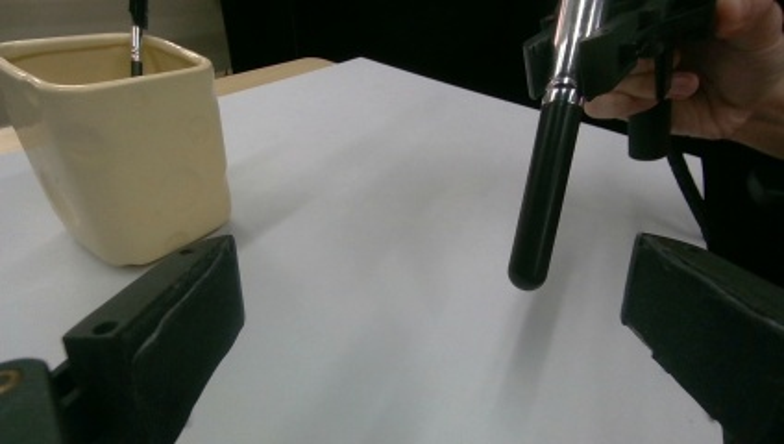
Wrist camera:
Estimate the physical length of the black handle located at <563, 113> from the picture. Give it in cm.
7.7
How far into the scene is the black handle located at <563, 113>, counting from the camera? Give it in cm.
16.0
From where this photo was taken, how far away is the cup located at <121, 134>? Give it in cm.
18.4
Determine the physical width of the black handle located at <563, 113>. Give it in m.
0.015
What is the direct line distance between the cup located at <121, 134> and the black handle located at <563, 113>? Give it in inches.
7.7
